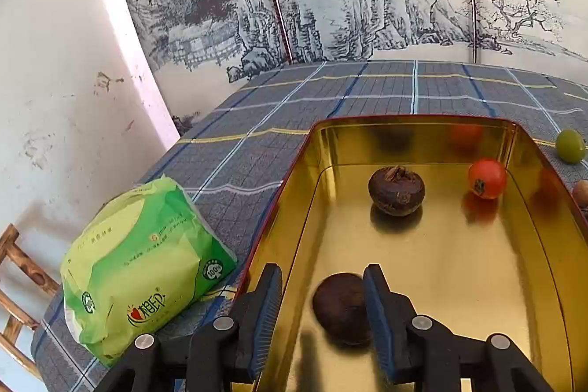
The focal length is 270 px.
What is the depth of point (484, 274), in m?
0.144
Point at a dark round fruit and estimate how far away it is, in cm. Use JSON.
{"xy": [396, 190], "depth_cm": 18.0}
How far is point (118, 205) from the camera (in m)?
0.158
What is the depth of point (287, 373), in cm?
12.3
